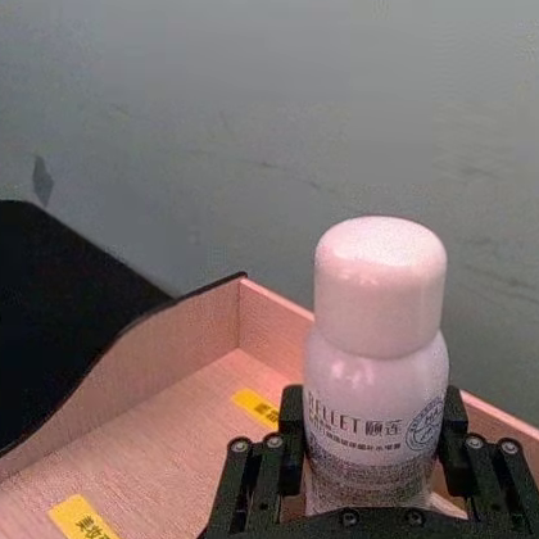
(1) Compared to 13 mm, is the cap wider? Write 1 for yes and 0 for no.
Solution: 1
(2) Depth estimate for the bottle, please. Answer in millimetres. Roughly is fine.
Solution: 122 mm
